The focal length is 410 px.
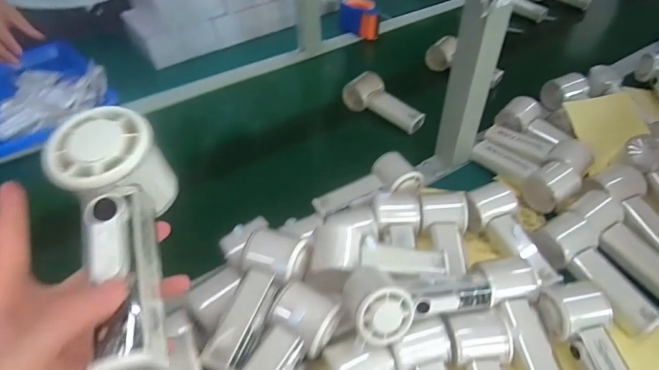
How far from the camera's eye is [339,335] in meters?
0.432

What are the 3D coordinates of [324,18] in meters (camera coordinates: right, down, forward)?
(-0.012, -0.421, 1.043)

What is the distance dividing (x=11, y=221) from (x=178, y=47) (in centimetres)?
74.5

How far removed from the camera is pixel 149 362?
7.66 inches

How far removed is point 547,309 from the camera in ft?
1.437

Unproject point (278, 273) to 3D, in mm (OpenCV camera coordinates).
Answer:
(-52, 90, 422)

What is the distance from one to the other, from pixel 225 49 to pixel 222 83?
0.139 m

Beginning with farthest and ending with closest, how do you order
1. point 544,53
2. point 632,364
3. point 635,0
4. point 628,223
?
point 544,53, point 635,0, point 628,223, point 632,364

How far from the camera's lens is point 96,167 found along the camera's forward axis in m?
0.231

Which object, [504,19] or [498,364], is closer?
[498,364]

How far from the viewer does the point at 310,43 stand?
35.68 inches

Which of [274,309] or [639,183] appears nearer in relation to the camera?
[274,309]

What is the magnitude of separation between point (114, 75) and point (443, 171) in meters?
0.884

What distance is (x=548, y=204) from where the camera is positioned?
0.558 m

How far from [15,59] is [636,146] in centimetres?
105.9

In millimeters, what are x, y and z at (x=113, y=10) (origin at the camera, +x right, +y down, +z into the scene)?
(-524, -425, 1013)

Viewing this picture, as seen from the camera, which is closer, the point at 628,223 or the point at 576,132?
the point at 628,223

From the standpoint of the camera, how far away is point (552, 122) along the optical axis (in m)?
0.665

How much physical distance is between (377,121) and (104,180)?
1.898ft

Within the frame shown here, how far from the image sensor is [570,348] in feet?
1.394

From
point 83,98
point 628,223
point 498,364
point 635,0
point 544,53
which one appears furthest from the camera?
point 544,53

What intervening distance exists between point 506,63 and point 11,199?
1649mm

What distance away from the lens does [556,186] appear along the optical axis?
550 mm
